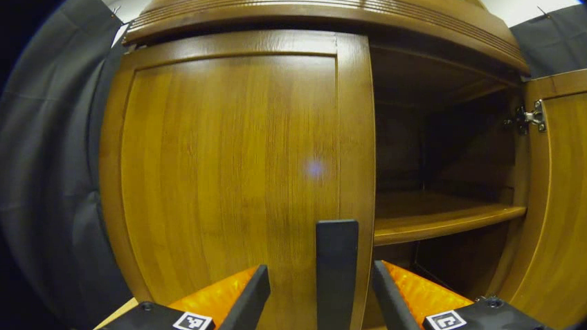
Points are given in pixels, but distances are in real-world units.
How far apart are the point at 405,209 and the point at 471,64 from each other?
24.2cm

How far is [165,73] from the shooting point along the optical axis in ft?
0.573

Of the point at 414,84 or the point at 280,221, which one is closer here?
the point at 280,221

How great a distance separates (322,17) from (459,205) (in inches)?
13.01

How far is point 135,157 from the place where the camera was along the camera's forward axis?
181 millimetres

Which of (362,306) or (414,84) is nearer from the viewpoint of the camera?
(362,306)

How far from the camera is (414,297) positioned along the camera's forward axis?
0.083 m

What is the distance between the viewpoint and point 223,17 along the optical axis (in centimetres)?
16.1

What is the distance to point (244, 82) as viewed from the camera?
176mm

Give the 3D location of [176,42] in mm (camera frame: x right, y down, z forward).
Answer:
(-125, -140, 171)

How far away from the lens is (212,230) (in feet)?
0.607

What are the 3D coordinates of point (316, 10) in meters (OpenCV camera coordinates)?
(0.016, -0.168, 0.161)

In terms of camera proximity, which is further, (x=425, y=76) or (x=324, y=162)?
(x=425, y=76)

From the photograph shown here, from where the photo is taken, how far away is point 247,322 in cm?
8.9

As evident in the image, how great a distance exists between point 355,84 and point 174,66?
0.572 ft

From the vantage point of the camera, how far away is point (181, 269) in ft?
0.607

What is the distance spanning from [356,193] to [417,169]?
1.339 ft

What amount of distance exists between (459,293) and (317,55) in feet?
1.810

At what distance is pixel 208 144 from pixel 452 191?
452 mm

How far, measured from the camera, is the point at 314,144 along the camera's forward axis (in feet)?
0.598

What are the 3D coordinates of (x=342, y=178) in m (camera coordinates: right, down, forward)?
(0.042, 0.013, 0.184)
